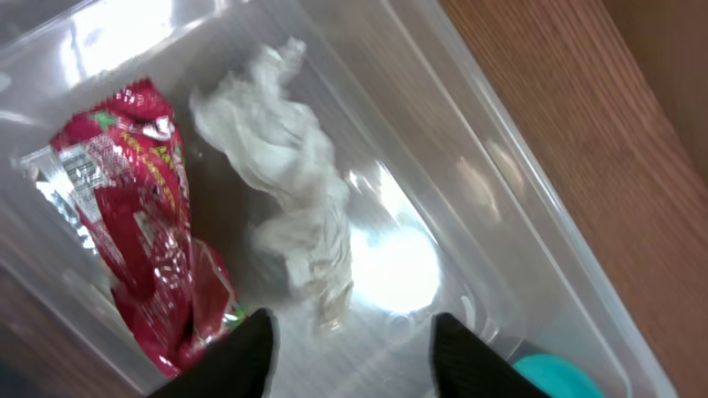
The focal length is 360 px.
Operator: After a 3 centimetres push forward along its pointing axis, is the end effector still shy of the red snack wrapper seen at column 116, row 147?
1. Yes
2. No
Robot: 1. Yes
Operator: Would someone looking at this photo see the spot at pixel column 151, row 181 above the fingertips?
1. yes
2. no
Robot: 1. yes
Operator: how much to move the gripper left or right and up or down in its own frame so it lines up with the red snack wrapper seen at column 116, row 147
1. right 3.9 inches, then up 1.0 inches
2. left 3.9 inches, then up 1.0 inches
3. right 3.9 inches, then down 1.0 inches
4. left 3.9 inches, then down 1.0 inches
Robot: 2. left 3.9 inches, then up 1.0 inches
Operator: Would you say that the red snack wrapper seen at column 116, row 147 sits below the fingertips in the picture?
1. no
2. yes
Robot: 1. no
